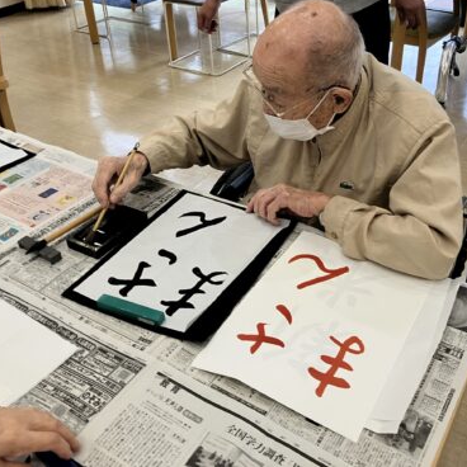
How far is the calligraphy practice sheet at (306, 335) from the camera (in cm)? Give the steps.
Endpoints: (246, 294), (423, 377)
Actual size ≈ 30.7 cm
Apparent size = √((423 - 246)² + (377 - 294)²) = 195 px
Focal length ≈ 550 px
Distance = focal length · actual size / apparent size = 550 · 30.7 / 195 = 86.6 cm
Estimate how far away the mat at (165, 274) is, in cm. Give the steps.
Endpoints: (63, 295), (294, 225)
Actual size ≈ 43.8 cm
Apparent size = √((294 - 63)² + (295 - 225)²) = 241 px
Distance = focal length · actual size / apparent size = 550 · 43.8 / 241 = 100.0 cm
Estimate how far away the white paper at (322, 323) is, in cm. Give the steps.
Endpoints: (243, 296), (422, 380)
Actual size ≈ 30.8 cm
Apparent size = √((422 - 243)² + (380 - 296)²) = 198 px
Distance = focal length · actual size / apparent size = 550 · 30.8 / 198 = 85.6 cm
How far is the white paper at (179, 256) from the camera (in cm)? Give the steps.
Endpoints: (64, 294), (292, 227)
Actual size ≈ 43.2 cm
Apparent size = √((292 - 64)² + (294 - 227)²) = 238 px
Distance = focal length · actual size / apparent size = 550 · 43.2 / 238 = 99.8 cm
